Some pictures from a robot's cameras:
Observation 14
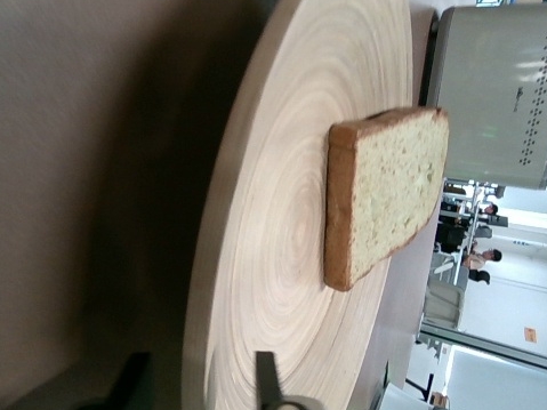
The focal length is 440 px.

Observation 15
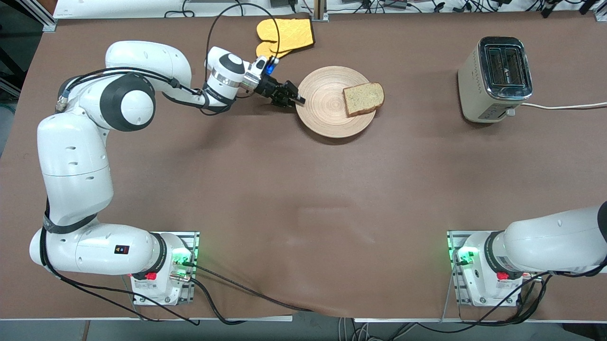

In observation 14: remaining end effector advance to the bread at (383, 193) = 13.1 cm
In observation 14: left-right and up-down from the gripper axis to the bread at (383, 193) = Right by 10.9 cm, up by 6.1 cm
